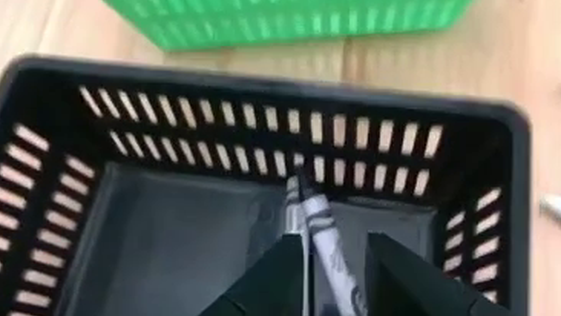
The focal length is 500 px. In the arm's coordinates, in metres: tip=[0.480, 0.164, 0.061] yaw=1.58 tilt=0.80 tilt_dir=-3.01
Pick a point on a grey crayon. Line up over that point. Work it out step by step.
Grey crayon: at (339, 281)
Going straight down, the gripper lands at: (348, 289)
Error right in the image ≈ -0.003 m
Error up in the image ≈ 0.003 m
Image right, in the arm's axes = (cos(yaw), sin(yaw)) = (cos(1.58), sin(1.58)) = (-0.009, 1.000)
Image up, in the arm's axes = (-sin(yaw), cos(yaw)) = (-1.000, -0.009)
Move = error right * image right + error up * image up = -0.003 * (-0.009, 1.000) + 0.003 * (-1.000, -0.009) = (-0.003, -0.003) m
New position = tip + move = (0.480, 0.164) + (-0.003, -0.003) = (0.477, 0.161) m
Length of the move = sqrt((-0.003)^2 + (-0.003)^2) = 0.004 m
Lined up already (within 0.02 m)? 0.004 < 0.02, so yes
